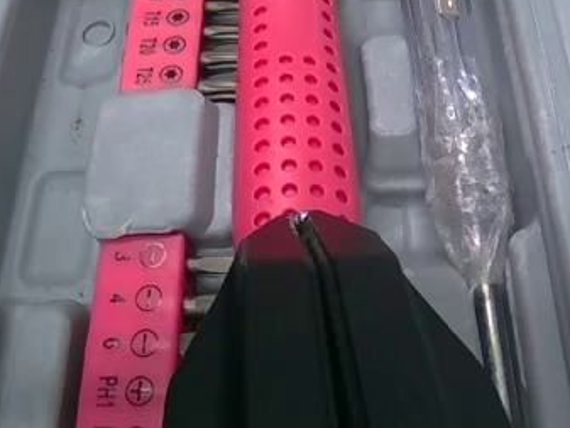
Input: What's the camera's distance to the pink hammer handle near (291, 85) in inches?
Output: 5.1 inches
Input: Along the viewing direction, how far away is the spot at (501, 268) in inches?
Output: 4.7 inches
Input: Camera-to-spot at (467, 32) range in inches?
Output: 5.6 inches
